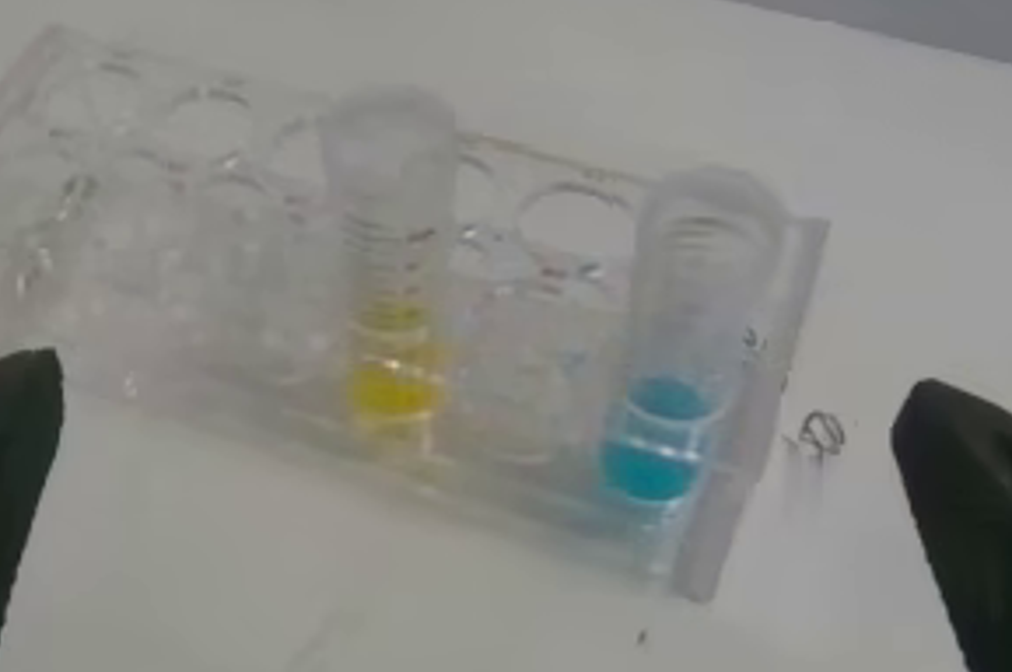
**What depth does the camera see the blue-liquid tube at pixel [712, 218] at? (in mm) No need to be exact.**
240

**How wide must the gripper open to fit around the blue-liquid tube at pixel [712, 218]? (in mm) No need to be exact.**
28

